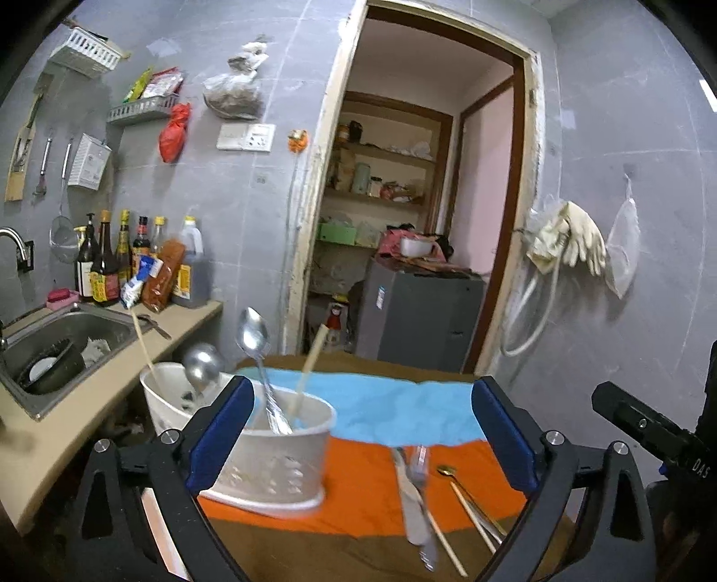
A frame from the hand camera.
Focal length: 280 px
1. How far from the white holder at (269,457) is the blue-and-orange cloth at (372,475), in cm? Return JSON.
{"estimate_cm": 17}
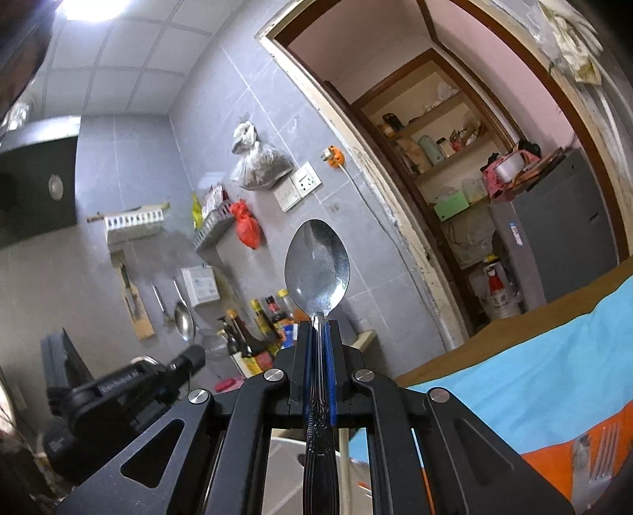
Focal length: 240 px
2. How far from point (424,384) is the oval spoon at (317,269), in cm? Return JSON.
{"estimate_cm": 26}
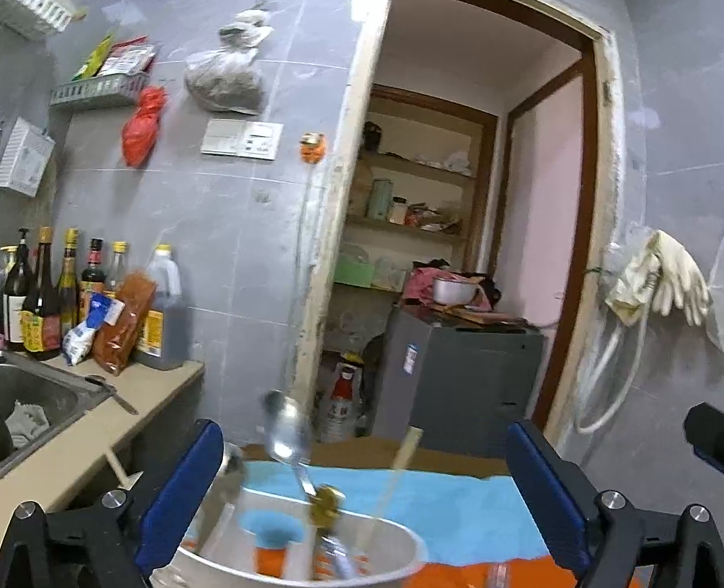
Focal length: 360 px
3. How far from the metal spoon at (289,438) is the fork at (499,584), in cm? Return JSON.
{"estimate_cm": 27}
